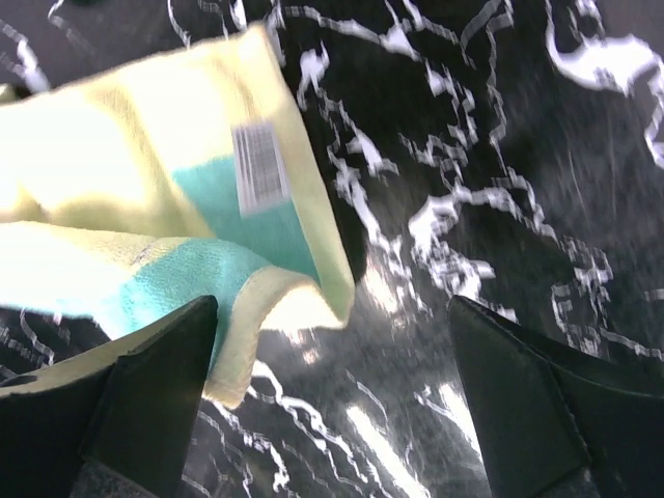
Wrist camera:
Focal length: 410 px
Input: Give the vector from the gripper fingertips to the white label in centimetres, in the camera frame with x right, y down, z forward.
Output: (-2.4, -4.3, -0.2)
